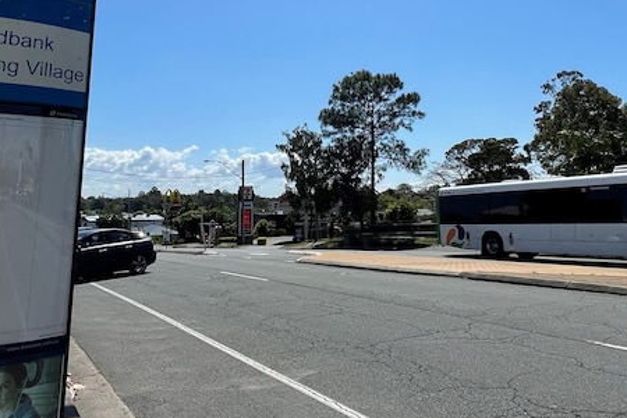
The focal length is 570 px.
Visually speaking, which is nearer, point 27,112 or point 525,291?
point 27,112

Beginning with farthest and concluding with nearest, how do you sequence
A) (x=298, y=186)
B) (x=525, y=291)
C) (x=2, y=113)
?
1. (x=298, y=186)
2. (x=525, y=291)
3. (x=2, y=113)

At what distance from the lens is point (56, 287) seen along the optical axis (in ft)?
8.86

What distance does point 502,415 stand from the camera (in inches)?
209

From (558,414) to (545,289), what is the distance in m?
8.83

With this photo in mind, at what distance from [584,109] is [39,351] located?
46.5 metres

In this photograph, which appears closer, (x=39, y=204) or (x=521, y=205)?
(x=39, y=204)

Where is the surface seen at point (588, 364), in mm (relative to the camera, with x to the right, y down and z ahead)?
(3318, 1858, 6777)

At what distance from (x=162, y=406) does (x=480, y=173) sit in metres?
53.3

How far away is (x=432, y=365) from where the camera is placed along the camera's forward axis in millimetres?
7027

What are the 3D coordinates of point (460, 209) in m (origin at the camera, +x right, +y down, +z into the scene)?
(6.63, 0.01, 25.27)

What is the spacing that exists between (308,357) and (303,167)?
134 feet

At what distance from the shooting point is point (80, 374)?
7581 mm

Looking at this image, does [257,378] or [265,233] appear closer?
[257,378]

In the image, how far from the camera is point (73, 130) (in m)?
2.75

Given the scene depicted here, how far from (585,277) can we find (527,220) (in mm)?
8528

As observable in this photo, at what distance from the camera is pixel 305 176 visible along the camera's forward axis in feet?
157

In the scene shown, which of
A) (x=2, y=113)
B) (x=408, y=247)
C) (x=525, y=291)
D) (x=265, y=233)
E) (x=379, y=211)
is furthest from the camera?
(x=265, y=233)

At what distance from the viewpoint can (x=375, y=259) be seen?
2379cm

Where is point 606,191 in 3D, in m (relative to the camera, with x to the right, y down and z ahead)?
(10.05, -0.61, 18.96)

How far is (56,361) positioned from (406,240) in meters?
41.2

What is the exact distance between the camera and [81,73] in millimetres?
2784

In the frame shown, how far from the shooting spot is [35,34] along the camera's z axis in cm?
265
